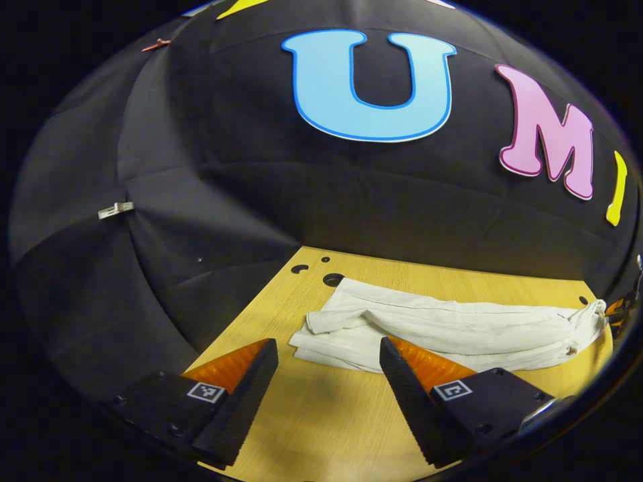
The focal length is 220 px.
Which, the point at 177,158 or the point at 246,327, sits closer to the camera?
the point at 246,327

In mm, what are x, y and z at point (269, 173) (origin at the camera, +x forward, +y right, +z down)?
(458, -119, -175)

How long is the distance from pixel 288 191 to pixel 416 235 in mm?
317

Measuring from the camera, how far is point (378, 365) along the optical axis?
0.802 feet

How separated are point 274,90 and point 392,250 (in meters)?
0.491

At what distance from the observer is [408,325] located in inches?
12.35

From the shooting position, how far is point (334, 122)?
33.1cm

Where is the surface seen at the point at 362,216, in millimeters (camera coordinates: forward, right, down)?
(468, 90, -62)

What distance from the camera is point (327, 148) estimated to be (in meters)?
0.380

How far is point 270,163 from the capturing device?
1.434ft

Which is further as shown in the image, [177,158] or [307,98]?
[177,158]

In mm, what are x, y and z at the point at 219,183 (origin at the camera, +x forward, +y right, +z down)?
(508, -273, -174)

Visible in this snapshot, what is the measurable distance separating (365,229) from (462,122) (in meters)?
0.341

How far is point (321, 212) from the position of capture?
19.50 inches

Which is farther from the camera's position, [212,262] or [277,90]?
[212,262]

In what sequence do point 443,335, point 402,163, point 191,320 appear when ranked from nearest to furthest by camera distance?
1. point 443,335
2. point 402,163
3. point 191,320

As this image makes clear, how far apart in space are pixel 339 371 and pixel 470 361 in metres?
0.209

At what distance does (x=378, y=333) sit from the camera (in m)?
0.306

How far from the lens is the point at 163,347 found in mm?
466

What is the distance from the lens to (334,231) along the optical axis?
0.524 metres

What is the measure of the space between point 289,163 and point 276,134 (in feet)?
0.258

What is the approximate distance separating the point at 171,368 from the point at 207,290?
0.377 metres

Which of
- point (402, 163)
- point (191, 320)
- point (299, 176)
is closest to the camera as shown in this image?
point (402, 163)
